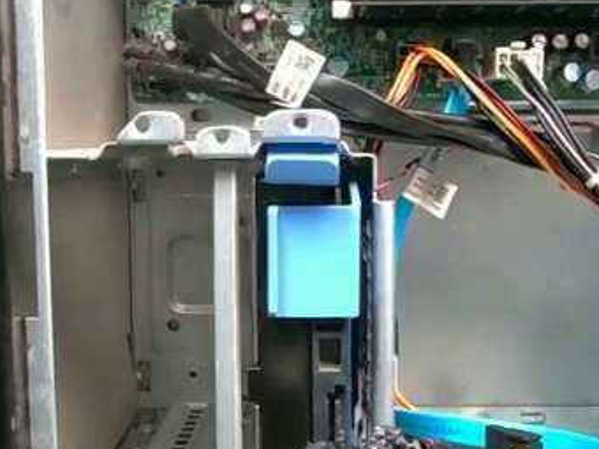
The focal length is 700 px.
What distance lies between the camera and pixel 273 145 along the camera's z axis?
160mm

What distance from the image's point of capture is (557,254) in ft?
1.048

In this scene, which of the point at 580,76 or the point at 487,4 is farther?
the point at 580,76

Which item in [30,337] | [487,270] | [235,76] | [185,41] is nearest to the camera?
[30,337]

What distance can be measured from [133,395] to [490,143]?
18.5cm

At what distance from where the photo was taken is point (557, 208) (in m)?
0.317

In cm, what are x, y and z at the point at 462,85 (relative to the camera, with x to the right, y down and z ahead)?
(5.9, -5.1, 25.2)

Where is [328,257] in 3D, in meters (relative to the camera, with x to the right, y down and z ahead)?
(0.007, 0.008, 0.161)

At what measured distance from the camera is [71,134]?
231 mm

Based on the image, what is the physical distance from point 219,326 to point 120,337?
142mm

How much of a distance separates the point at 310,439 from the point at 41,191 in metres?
0.086

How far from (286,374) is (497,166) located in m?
0.184

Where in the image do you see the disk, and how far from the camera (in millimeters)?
[310,254], 161 millimeters

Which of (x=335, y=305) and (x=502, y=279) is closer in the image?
(x=335, y=305)

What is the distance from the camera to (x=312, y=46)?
29.1 cm

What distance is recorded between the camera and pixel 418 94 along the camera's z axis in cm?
29.4

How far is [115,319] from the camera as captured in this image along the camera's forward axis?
28.7 centimetres

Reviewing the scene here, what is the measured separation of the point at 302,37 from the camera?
0.290 metres
